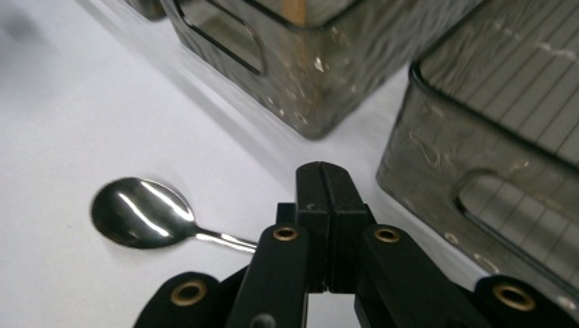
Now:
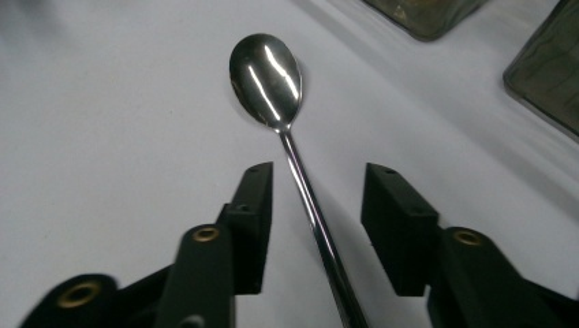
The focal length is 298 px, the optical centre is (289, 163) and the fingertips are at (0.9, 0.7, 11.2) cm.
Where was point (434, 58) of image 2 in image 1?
[322, 156]
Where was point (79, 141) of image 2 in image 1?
out of view
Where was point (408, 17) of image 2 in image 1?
[297, 117]
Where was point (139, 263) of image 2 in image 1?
out of view
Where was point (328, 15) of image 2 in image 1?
[228, 116]
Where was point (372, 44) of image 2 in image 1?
[266, 144]
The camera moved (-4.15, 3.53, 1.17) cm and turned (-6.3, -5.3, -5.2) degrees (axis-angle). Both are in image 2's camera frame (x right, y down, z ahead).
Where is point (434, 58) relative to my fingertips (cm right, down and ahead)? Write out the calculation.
Same point in image 1: (322, 156)
Lens distortion: small
Corrected for the turn = (322, 156) rotated by (6.3, 5.3, 5.2) degrees = (353, 127)
Shift in x = 353 - 434 = -81 px
Pixels from centre = 353 - 289 = 64 px
Depth = (focal length * move right - pixels from centre * move ahead) / shift = (298 * (-4.15) - 64 * 1.17) / (-81) = (-1236.7 - 74.88) / (-81) = -1311.58 / (-81) = 16.2 cm
Right of the camera = (x - centre x) * depth / focal length = (434 - 289) * 16.2 / 298 = 7.9 cm
Down from the camera = (y - centre y) * depth / focal length = (58 - 163) * 16.2 / 298 = -5.7 cm
From the fingertips = (right, down, depth) - fingertips = (7.9, -5.7, 16.2) - (0.9, 0.7, 11.2) = (7.0, -6.4, 5.0) cm
If I closed now, would that point be between the fingertips? no
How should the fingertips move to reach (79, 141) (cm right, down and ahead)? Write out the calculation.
Same point in image 1: out of view, so can't triangulate
Depth by eye: about 17.2 cm
Right of the camera = (x - centre x) * depth / focal length = (79 - 289) * 17.2 / 298 = -12.1 cm
Down from the camera = (y - centre y) * depth / focal length = (141 - 163) * 17.2 / 298 = -1.3 cm
From the fingertips = (right, down, depth) - fingertips = (-12.1, -1.3, 17.2) - (0.9, 0.7, 11.2) = (-13.0, -2.0, 6.0) cm
If I closed now, would that point be between the fingertips? no
